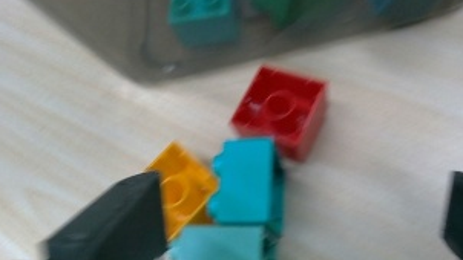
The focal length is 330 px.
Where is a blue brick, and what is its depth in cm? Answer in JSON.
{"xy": [246, 204], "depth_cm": 11.8}
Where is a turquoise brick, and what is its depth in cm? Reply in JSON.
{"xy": [203, 20], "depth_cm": 14.2}
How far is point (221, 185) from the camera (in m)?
0.122
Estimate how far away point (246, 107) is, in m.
0.145
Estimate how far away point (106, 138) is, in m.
0.178
